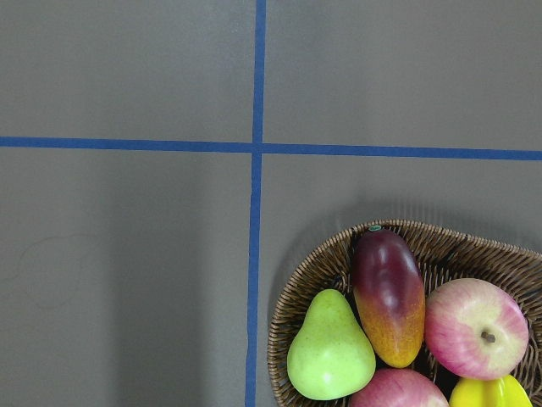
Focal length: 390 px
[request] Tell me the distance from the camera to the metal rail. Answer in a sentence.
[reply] I'd need a view that shows the metal rail, and this one doesn't.
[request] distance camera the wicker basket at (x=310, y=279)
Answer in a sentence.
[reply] Seen from the camera, the wicker basket at (x=310, y=279) lies at a depth of 36.4 cm.
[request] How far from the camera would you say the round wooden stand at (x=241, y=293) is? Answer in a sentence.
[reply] I don't see any round wooden stand in this image.
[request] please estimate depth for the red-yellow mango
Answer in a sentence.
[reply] The red-yellow mango lies at roughly 31.6 cm from the camera.
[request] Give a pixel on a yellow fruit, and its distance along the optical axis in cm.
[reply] (x=494, y=393), 31.6 cm
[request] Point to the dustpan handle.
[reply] I'd need a view that shows the dustpan handle, and this one doesn't.
